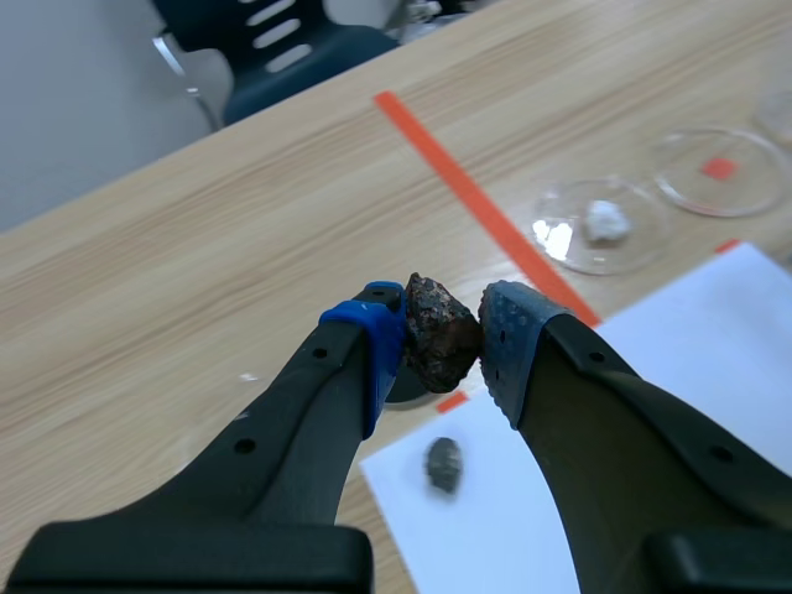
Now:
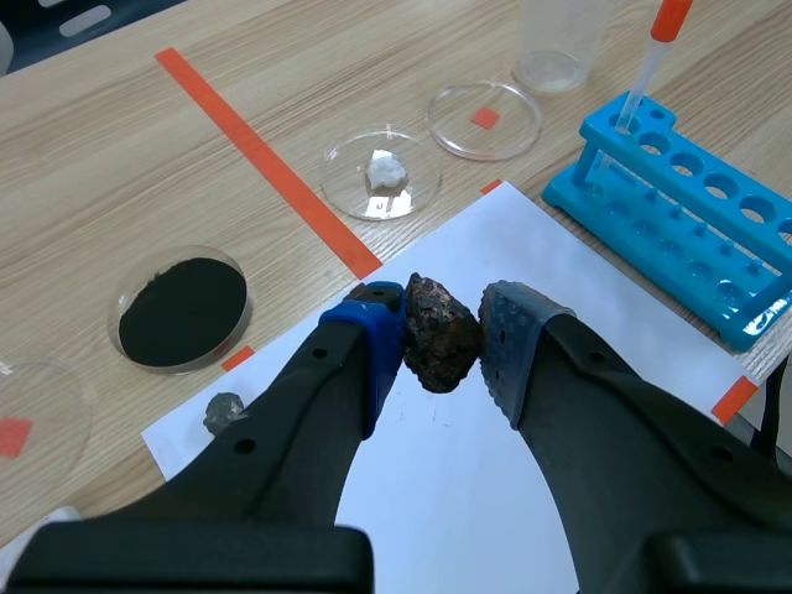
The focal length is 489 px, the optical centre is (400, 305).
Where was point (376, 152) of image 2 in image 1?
[597, 203]
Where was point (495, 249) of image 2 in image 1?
[733, 318]
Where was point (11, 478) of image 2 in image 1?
hidden
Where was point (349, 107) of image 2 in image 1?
[564, 151]
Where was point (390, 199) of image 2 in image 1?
[610, 253]
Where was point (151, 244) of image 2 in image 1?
[370, 278]
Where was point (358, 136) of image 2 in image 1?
[574, 183]
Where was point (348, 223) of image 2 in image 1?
[564, 275]
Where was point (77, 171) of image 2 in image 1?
[306, 204]
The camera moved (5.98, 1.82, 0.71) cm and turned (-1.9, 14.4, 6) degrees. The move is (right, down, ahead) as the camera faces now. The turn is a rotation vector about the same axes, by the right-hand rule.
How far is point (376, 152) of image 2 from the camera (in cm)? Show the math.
Same point in image 1: (597, 203)
Lens distortion: small
Without the rotation = (597, 203) rotated by (1.9, -14.4, -6) degrees = (454, 180)
Disparity in x = 454 - 376 = 78 px
Pixels from centre = 454 - 400 = 54 px
Depth = (focal length * move right - pixels from centre * move ahead) / disparity = (489 * 5.98 - 54 * 0.71) / 78 = (2924.22 - 38.34) / 78 = 2885.88 / 78 = 37.0 cm
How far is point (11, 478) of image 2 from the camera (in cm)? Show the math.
Same point in image 1: hidden, so can't triangulate
Depth by eye ≈ 26.0 cm
